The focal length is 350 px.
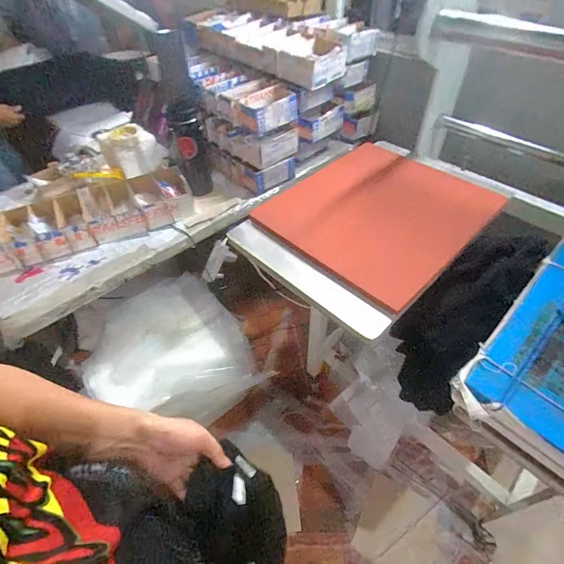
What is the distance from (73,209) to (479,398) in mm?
1117

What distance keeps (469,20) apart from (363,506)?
1.460m

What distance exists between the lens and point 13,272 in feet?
2.976

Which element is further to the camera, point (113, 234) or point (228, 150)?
point (228, 150)

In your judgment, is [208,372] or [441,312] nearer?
[441,312]

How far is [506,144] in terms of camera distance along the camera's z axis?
1.037 metres

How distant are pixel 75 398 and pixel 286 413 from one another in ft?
3.727

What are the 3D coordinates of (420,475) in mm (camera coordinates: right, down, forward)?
(510, 715, 1283)

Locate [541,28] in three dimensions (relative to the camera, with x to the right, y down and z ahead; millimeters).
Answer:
(599, -585, 802)

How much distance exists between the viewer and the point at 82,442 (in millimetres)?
417

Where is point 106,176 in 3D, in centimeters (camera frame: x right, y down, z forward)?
(-54.1, -32.7, 107.3)

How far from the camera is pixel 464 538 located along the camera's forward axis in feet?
3.710

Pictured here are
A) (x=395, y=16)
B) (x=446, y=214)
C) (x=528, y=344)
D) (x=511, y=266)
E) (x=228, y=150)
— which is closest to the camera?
(x=528, y=344)

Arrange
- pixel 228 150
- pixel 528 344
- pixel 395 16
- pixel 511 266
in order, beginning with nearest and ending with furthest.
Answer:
pixel 528 344, pixel 511 266, pixel 228 150, pixel 395 16

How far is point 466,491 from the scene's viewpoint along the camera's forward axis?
1.207 m

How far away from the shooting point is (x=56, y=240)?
36.30 inches

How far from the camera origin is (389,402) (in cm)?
99.2

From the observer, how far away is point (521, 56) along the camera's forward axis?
85.4 centimetres

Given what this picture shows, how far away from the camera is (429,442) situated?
1.327 m

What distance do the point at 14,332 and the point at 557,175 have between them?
1507 mm

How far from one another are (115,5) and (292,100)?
149.1 centimetres

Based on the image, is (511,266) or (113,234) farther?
(113,234)

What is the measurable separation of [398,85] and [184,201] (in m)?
0.920
